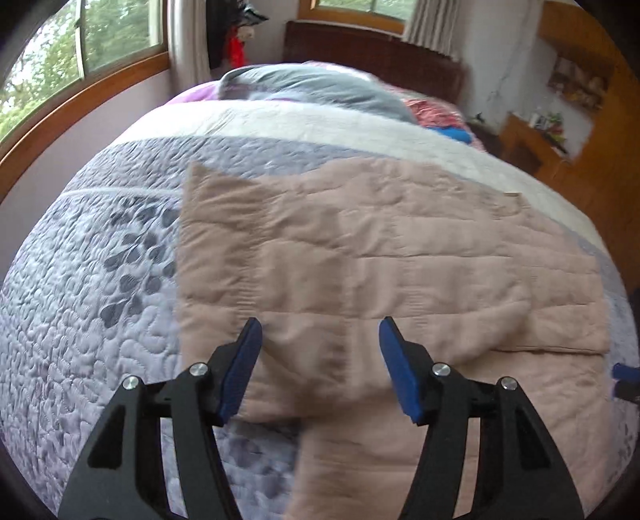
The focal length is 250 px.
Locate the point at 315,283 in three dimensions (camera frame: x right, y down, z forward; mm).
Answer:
(-5, 13, 160)

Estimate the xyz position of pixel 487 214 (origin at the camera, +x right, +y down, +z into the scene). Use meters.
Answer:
(0.218, -0.064, 0.268)

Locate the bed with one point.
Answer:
(80, 319)

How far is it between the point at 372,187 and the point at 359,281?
0.420 feet

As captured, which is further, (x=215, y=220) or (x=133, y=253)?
(x=133, y=253)

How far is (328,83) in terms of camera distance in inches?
25.02

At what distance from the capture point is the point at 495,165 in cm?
43.3

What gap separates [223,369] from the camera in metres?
0.07

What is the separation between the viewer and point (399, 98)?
0.70 meters

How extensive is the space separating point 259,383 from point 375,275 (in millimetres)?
107

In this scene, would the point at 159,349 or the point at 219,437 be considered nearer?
the point at 219,437

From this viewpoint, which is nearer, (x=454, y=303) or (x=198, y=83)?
(x=454, y=303)

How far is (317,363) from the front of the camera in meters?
0.13

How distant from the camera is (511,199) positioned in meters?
0.32

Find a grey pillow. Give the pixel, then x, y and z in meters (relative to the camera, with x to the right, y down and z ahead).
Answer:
[311, 88], at (-0.033, -0.550, 0.633)

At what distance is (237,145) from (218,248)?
0.788ft

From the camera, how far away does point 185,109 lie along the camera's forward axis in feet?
1.38

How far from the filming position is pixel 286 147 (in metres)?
0.32

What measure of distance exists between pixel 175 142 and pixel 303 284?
1.143 feet
